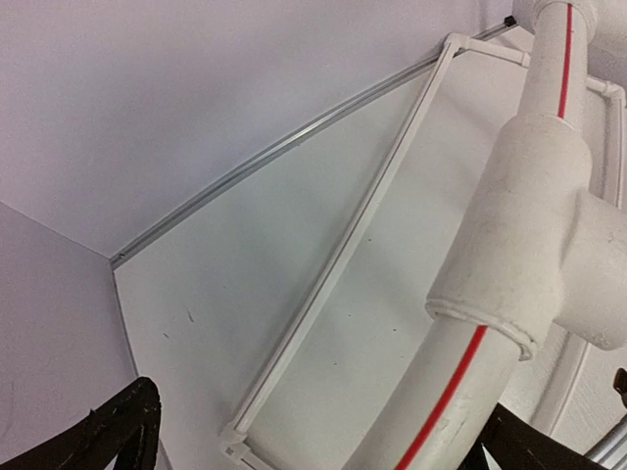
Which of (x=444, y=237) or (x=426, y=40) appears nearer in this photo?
(x=444, y=237)

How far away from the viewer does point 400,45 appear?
0.59 metres

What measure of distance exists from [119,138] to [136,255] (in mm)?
262

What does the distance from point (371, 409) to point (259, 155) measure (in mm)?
497

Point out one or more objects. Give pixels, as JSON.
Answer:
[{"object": "top pipe", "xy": [518, 197]}]

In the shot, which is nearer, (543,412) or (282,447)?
(543,412)

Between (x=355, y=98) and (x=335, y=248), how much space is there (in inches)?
12.70

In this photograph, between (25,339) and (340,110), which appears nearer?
(25,339)

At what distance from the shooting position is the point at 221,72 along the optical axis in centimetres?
48.4

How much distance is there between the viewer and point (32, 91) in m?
0.34

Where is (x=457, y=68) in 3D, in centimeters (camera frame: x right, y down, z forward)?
(31.4, -33.3, 58.7)

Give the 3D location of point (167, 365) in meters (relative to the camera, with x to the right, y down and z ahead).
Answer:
(-0.243, 0.240, 0.519)

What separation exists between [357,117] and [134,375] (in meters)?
0.65

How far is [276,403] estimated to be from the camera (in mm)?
445

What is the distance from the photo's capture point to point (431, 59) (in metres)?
0.63

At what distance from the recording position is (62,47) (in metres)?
0.32

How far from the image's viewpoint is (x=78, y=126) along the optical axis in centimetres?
42.5

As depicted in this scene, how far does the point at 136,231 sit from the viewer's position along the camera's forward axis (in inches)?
26.02
